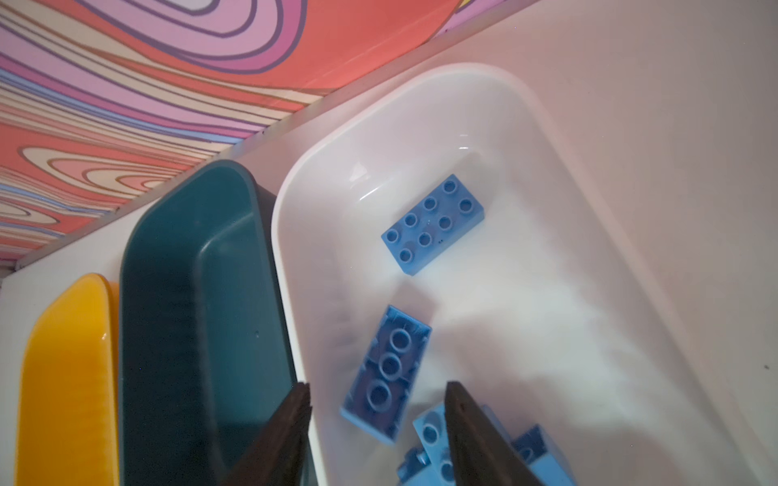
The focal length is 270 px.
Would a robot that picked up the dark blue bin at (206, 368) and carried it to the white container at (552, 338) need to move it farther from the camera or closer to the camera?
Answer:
Closer.
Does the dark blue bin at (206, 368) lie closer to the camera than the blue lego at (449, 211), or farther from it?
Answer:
Farther.
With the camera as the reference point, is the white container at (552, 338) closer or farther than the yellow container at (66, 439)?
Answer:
Closer.
